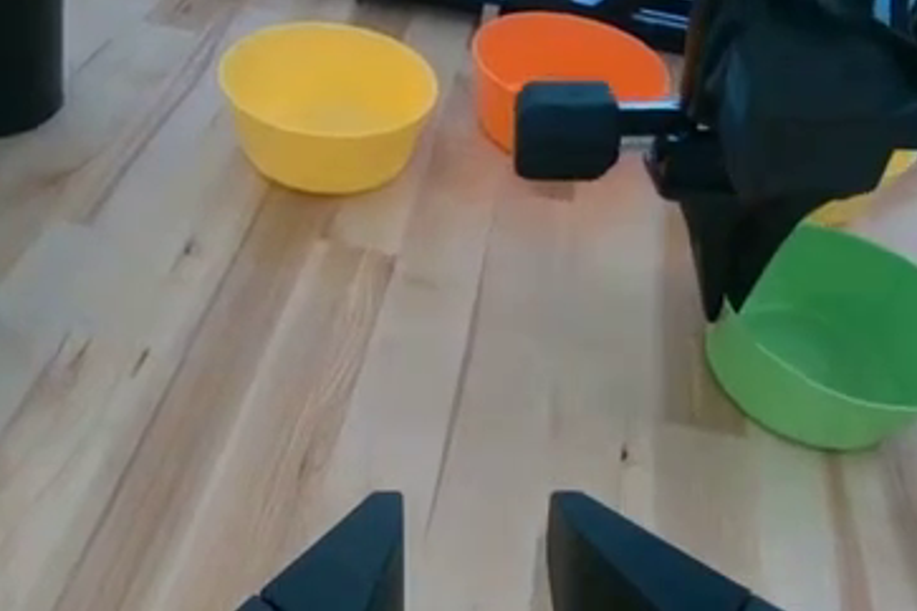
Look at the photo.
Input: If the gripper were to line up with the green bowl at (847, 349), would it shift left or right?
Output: In the photo, the green bowl at (847, 349) is found to the right of the gripper.
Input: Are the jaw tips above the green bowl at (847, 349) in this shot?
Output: No.
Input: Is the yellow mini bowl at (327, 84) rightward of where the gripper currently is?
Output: No.
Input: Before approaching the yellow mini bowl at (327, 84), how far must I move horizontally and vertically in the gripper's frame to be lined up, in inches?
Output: In the end effector's frame, pointing the fingers straight at the yellow mini bowl at (327, 84) calls for a shift of 2.4 inches to the left and 2.4 inches up.
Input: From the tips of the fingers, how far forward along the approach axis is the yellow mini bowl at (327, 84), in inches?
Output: The remaining forward travel before the fingers are even with the yellow mini bowl at (327, 84) is 16.8 inches.
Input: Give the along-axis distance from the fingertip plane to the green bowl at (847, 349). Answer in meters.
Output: The forward distance from the fingertips along the approach axis to the green bowl at (847, 349) is 0.297 meters.
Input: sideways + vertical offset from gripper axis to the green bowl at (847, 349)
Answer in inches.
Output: To line the gripper up with the green bowl at (847, 349) in its own frame, it should move 8.3 inches to the right and 2.5 inches down.
